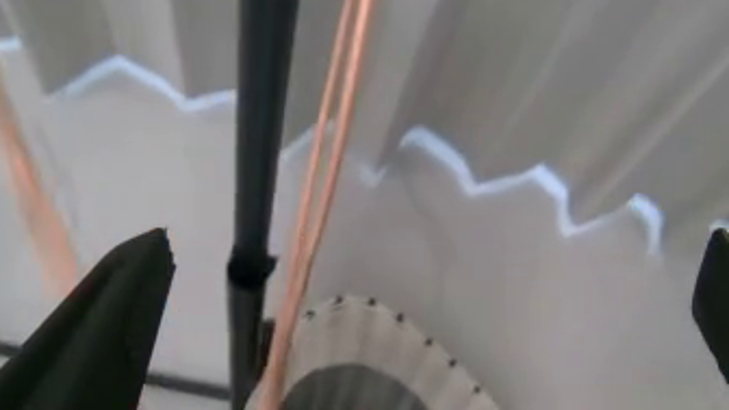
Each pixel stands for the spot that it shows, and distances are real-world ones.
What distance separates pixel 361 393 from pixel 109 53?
0.767m

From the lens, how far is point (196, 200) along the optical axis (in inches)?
48.53

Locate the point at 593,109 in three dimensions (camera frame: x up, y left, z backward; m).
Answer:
(0.151, -0.368, -1.123)

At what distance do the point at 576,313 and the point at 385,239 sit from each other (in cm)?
37.7

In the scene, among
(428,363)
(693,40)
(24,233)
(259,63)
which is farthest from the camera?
(24,233)

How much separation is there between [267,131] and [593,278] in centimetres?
112.7

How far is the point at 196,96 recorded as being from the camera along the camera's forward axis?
4.248 ft

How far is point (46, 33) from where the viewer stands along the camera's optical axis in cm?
117.3

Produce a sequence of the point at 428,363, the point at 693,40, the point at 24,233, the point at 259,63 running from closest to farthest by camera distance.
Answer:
the point at 259,63, the point at 428,363, the point at 693,40, the point at 24,233

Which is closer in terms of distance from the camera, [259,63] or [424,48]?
[259,63]

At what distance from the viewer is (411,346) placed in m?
0.756

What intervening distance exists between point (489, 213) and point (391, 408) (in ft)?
1.727

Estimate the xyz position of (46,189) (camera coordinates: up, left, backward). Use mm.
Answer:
(23, 532, -1190)

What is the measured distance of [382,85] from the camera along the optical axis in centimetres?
112.6

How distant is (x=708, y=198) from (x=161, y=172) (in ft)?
3.206

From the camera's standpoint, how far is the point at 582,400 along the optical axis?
1195 millimetres

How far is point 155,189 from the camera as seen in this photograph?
1.227 meters

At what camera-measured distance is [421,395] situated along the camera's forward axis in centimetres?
82.6

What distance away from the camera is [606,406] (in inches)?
47.09

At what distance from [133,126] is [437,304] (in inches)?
24.70

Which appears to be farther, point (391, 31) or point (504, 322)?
point (504, 322)

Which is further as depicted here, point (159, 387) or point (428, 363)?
point (159, 387)

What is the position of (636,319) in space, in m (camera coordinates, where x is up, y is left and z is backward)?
(-0.216, -0.513, -1.279)
